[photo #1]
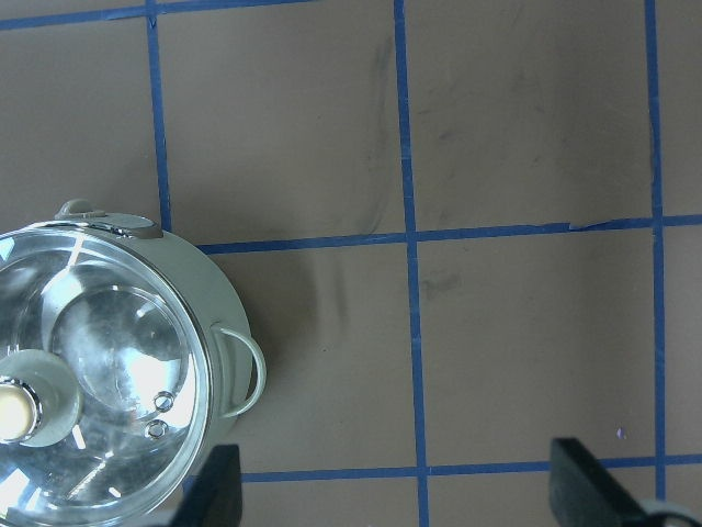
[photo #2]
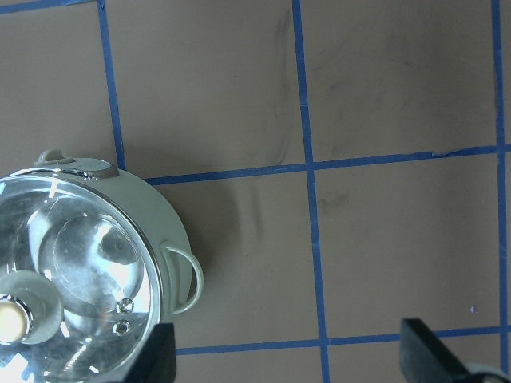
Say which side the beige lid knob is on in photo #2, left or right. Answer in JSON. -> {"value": "left"}
